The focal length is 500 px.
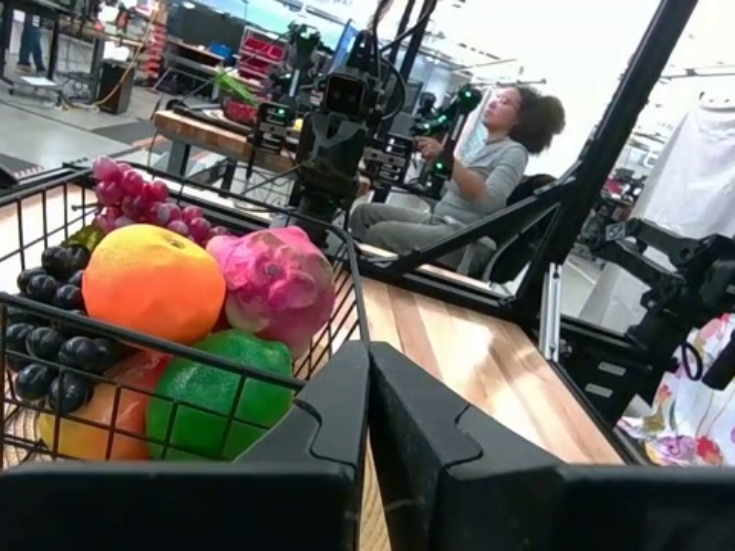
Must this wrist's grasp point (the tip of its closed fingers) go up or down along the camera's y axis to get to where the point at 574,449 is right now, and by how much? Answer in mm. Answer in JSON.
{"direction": "down", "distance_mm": 154}

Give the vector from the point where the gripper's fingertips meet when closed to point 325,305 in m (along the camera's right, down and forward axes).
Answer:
(-0.029, -0.001, 0.206)

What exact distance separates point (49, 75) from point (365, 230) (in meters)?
4.192

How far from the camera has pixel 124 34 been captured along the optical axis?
448.0 centimetres

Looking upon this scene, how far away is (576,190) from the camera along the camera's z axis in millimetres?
740

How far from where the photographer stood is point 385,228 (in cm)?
205.2

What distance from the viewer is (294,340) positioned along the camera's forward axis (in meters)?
0.303

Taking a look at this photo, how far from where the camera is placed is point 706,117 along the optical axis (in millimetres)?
2910

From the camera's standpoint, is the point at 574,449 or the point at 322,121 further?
the point at 322,121

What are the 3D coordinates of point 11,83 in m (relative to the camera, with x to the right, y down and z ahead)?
(-3.220, -1.743, 4.214)

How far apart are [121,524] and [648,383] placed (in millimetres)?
956

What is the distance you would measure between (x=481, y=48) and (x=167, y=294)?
4.932m

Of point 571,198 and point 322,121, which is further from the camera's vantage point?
point 571,198

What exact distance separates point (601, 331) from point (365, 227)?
134.0 cm

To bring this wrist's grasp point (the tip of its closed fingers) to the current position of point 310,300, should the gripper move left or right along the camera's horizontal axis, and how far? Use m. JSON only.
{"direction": "left", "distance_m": 0.037}

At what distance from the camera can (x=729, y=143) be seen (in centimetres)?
273.5

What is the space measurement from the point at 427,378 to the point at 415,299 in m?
0.663

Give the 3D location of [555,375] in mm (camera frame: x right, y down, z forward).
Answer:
(243, 131, 663)

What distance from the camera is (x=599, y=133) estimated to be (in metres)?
0.722

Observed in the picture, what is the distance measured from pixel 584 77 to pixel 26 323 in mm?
5214

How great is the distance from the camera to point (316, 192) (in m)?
0.719

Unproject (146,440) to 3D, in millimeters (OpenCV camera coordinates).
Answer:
(-109, 81, 234)

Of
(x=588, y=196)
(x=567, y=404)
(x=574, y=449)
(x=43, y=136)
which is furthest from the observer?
(x=43, y=136)

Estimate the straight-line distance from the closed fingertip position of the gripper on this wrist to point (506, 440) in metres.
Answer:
0.047

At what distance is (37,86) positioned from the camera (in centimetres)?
425.4

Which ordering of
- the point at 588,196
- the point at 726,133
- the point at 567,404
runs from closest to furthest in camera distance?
the point at 567,404
the point at 588,196
the point at 726,133

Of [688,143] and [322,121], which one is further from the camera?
[688,143]
